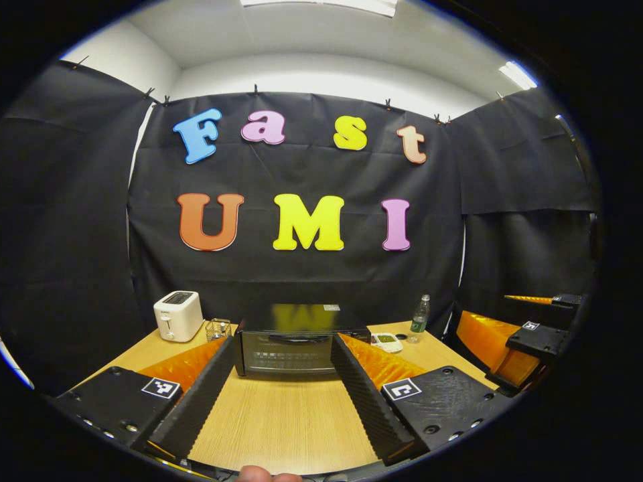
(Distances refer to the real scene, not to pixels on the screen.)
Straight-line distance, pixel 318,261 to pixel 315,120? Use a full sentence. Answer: Taking depth into account, pixel 318,261 and pixel 315,120 are 77.3 cm apart.
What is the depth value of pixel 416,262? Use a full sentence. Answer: Pixel 416,262 sits 96.1 cm from the camera.
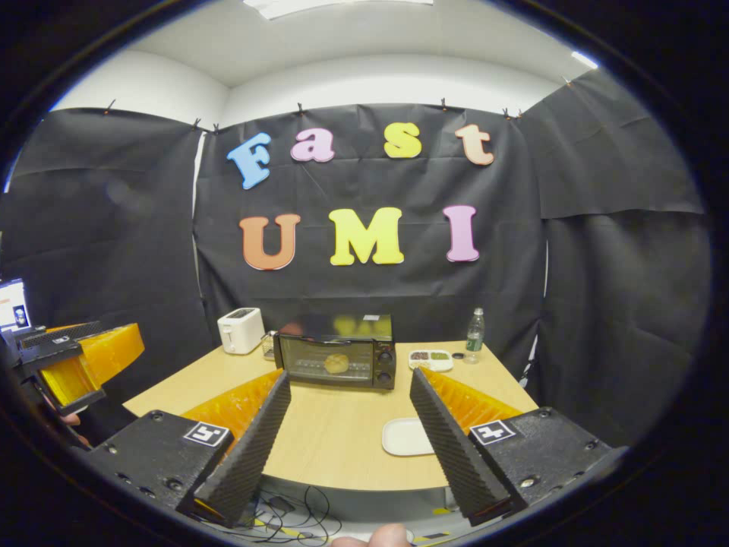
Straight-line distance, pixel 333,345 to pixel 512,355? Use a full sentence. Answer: Taking depth into account, pixel 333,345 and pixel 512,355 are 102.2 cm apart.
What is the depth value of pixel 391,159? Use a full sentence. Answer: Pixel 391,159 sits 109.4 cm from the camera.
